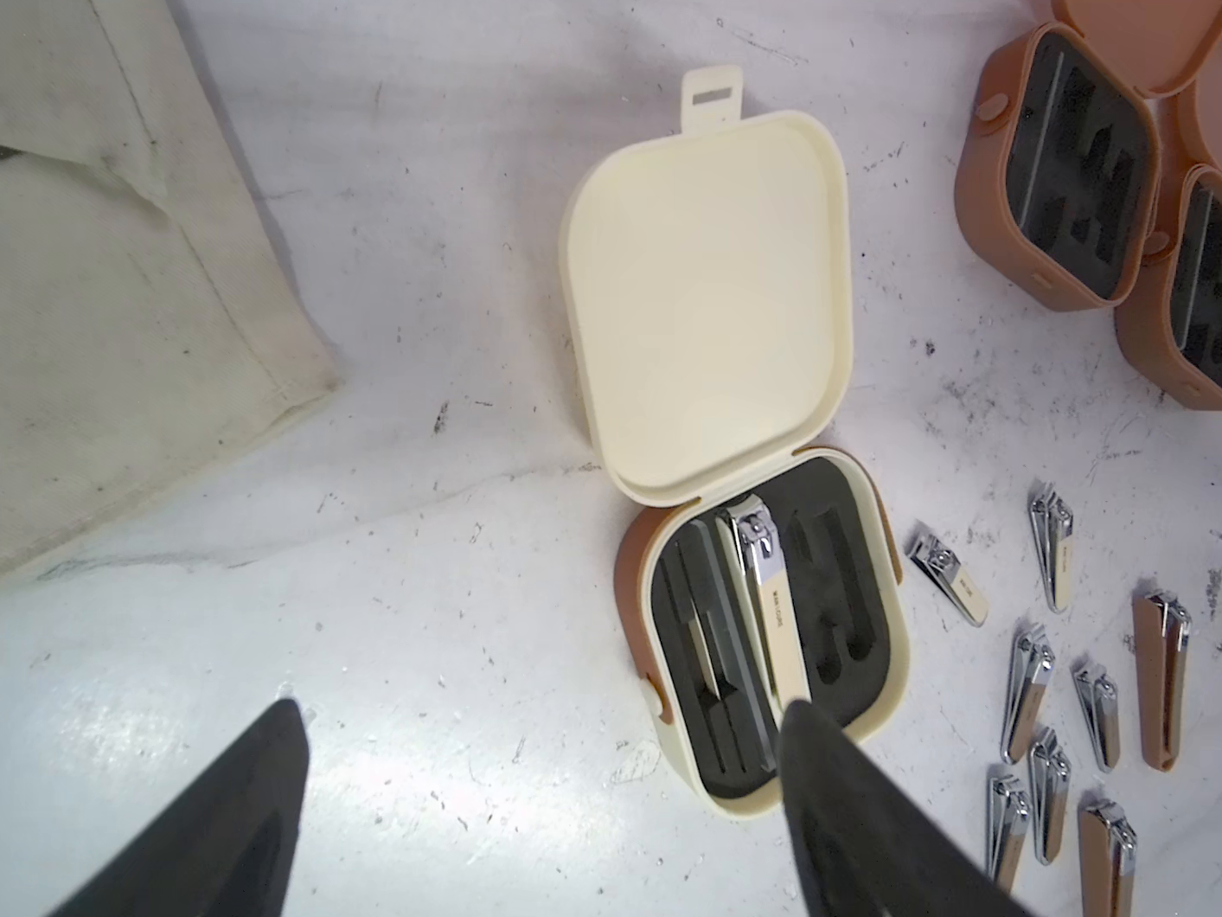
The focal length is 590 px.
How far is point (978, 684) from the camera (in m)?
0.27
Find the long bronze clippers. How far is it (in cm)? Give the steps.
Pixel: (1161, 682)
Edges: (1159, 590), (1170, 770)
Size in the image = √((1170 − 1159)² + (770 − 590)²) = 180 px
Real size ≈ 9.1 cm
Distance = focal length × real size ÷ size in the image = 590 × 9.1 ÷ 180 = 29.8 cm
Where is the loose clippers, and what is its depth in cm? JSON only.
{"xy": [950, 572], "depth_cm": 25.1}
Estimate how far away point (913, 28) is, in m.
0.27
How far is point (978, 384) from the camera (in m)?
0.28
